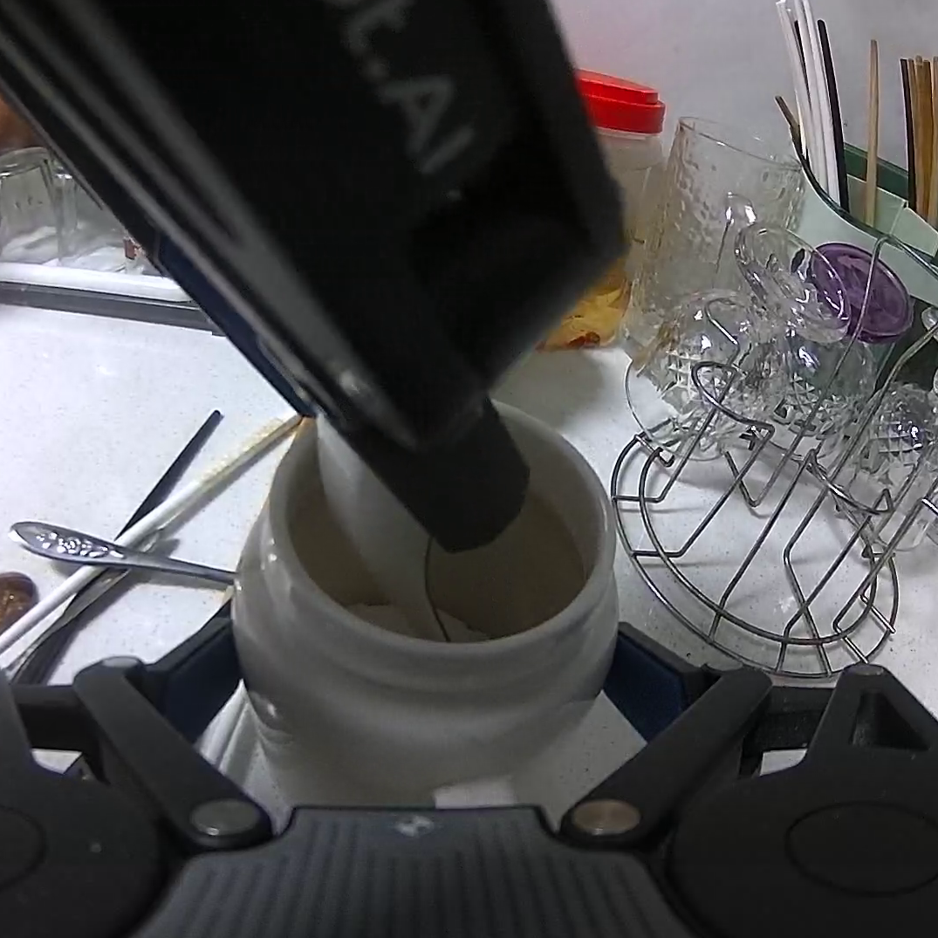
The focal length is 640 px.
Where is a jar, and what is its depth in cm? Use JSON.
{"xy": [426, 661], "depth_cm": 8.7}
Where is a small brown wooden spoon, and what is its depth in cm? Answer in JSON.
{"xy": [3, 596], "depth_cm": 22.2}
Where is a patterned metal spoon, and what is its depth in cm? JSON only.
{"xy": [103, 548], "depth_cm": 24.5}
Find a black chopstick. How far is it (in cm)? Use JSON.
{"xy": [173, 478], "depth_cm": 28.2}
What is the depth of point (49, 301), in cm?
37.8
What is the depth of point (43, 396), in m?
0.316
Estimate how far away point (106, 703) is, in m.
0.073
